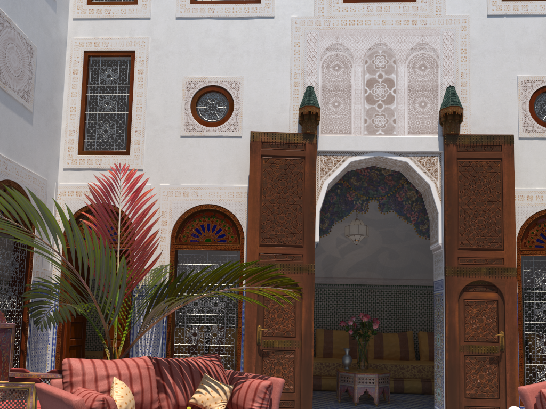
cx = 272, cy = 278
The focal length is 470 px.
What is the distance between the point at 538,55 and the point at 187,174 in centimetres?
323

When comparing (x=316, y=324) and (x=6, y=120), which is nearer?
(x=6, y=120)

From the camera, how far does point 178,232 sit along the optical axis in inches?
161

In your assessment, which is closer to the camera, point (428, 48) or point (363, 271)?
point (428, 48)

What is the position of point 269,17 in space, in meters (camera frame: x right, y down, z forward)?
(-0.04, -2.35, 4.21)

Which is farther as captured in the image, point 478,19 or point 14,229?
point 478,19

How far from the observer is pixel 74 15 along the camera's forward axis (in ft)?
14.1

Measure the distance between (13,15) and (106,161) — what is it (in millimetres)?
1225

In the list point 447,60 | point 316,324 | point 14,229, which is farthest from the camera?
point 316,324

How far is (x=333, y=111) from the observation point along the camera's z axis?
4097 mm

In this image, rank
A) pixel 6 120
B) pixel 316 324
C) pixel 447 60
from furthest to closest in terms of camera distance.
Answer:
pixel 316 324
pixel 447 60
pixel 6 120

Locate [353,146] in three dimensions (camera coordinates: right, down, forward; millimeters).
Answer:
(700, -1141, 4046)

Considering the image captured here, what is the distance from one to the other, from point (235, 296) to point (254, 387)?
0.58 m

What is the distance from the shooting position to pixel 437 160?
4014 mm

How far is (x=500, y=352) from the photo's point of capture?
3.80 metres

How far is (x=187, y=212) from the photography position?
4082 mm

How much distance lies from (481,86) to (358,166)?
124 cm

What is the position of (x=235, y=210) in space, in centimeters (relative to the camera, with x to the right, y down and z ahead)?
(-33, -59, 406)

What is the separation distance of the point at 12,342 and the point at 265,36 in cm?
331

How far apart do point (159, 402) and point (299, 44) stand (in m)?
3.26

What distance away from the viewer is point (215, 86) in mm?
4174

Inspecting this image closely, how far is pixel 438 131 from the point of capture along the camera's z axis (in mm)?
4037

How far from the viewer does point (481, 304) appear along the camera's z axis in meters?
3.84
